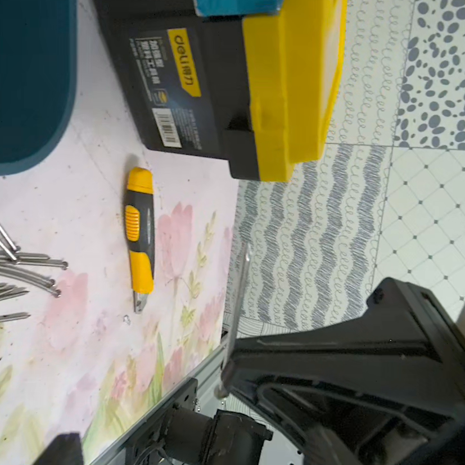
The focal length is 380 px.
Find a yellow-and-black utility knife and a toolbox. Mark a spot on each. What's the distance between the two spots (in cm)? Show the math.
Yellow-and-black utility knife: pixel (139, 213), depth ≈ 37.8 cm
Toolbox: pixel (228, 82), depth ≈ 29.5 cm
Gap across the image ≈ 12.2 cm
Depth gap = 37.8 − 29.5 = 8.3 cm
Straight-line distance = √(gap across the image² + depth gap²) = √(12.2² + 8.3²) = 14.8 cm
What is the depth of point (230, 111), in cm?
31.6
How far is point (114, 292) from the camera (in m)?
0.393
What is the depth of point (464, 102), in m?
0.643
